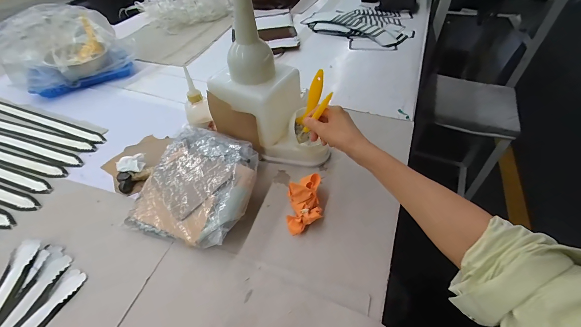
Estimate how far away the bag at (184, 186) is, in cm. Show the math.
Opposite edges: (213, 131), (177, 239)
True size ≈ 21.7 cm
Size in the image = √((213 - 177)² + (239 - 131)²) = 114 px
Focal length ≈ 270 px
Distance = focal length · true size / size in the image = 270 · 21.7 / 114 = 51.4 cm
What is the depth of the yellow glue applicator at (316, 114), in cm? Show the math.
Opposite edges: (332, 92), (305, 132)
True size ≈ 8.5 cm
Size in the image = √((332 - 305)² + (132 - 92)²) = 48 px
Distance = focal length · true size / size in the image = 270 · 8.5 / 48 = 47.8 cm
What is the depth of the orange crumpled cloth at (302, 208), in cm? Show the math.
Opposite edges: (317, 173), (293, 235)
True size ≈ 11.8 cm
Size in the image = √((317 - 293)² + (235 - 173)²) = 66 px
Distance = focal length · true size / size in the image = 270 · 11.8 / 66 = 48.3 cm
